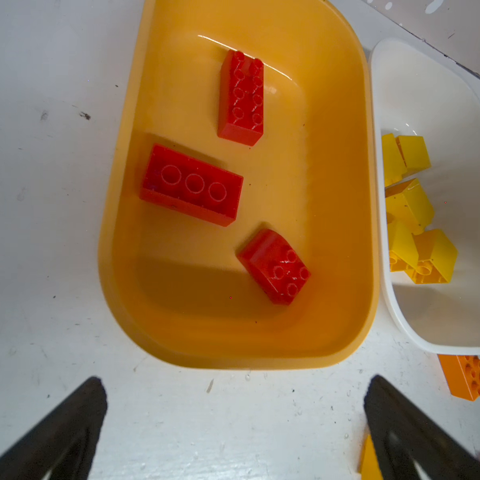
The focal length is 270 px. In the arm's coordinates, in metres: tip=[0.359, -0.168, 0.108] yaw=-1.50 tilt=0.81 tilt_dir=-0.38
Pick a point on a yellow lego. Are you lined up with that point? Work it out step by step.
Yellow lego: at (409, 207)
Spot straight below the gripper: (207, 370)
Offset right in the picture ≈ 0.202 m
Offset up in the picture ≈ 0.108 m
Picture right, in the arm's axes = (cos(yaw), sin(yaw)) = (cos(-1.50), sin(-1.50)) = (0.071, -0.997)
Picture up, in the arm's axes = (-sin(yaw), cos(yaw)) = (0.997, 0.071)
Move = offset right * picture right + offset up * picture up = 0.202 * (0.071, -0.997) + 0.108 * (0.997, 0.071) = (0.122, -0.194) m
Target = tip + move = (0.359, -0.168) + (0.122, -0.194) = (0.481, -0.362) m
Distance to move = sqrt(0.122^2 + (-0.194)^2) = 0.229 m
Lined up (within 0.02 m)? 0.229 >= 0.02, so no
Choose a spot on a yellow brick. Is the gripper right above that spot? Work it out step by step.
Yellow brick: at (412, 147)
Spot straight below the gripper: (207, 370)
Offset right in the picture ≈ 0.216 m
Offset up in the picture ≈ 0.167 m
Picture right, in the arm's axes = (cos(yaw), sin(yaw)) = (cos(-1.50), sin(-1.50)) = (0.071, -0.997)
Picture up, in the arm's axes = (-sin(yaw), cos(yaw)) = (0.997, 0.071)
Move = offset right * picture right + offset up * picture up = 0.216 * (0.071, -0.997) + 0.167 * (0.997, 0.071) = (0.182, -0.203) m
Target = tip + move = (0.359, -0.168) + (0.182, -0.203) = (0.541, -0.371) m
Distance to move = sqrt(0.182^2 + (-0.203)^2) = 0.273 m
Lined up (within 0.02 m)? 0.273 >= 0.02, so no
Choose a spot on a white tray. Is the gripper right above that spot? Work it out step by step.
White tray: at (457, 317)
Spot straight below the gripper: (207, 370)
Offset right in the picture ≈ 0.264 m
Offset up in the picture ≈ 0.014 m
Picture right, in the arm's axes = (cos(yaw), sin(yaw)) = (cos(-1.50), sin(-1.50)) = (0.071, -0.997)
Picture up, in the arm's axes = (-sin(yaw), cos(yaw)) = (0.997, 0.071)
Move = offset right * picture right + offset up * picture up = 0.264 * (0.071, -0.997) + 0.014 * (0.997, 0.071) = (0.033, -0.262) m
Target = tip + move = (0.359, -0.168) + (0.033, -0.262) = (0.392, -0.430) m
Distance to move = sqrt(0.033^2 + (-0.262)^2) = 0.264 m
Lined up (within 0.02 m)? 0.264 >= 0.02, so no
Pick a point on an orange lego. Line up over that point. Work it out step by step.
Orange lego: at (468, 381)
Spot straight below the gripper: (207, 370)
Offset right in the picture ≈ 0.280 m
Offset up in the picture ≈ -0.041 m
Picture right, in the arm's axes = (cos(yaw), sin(yaw)) = (cos(-1.50), sin(-1.50)) = (0.071, -0.997)
Picture up, in the arm's axes = (-sin(yaw), cos(yaw)) = (0.997, 0.071)
Move = offset right * picture right + offset up * picture up = 0.280 * (0.071, -0.997) + (-0.041) * (0.997, 0.071) = (-0.021, -0.282) m
Target = tip + move = (0.359, -0.168) + (-0.021, -0.282) = (0.338, -0.450) m
Distance to move = sqrt((-0.021)^2 + (-0.282)^2) = 0.283 m
Lined up already (within 0.02 m)? 0.283 >= 0.02, so no
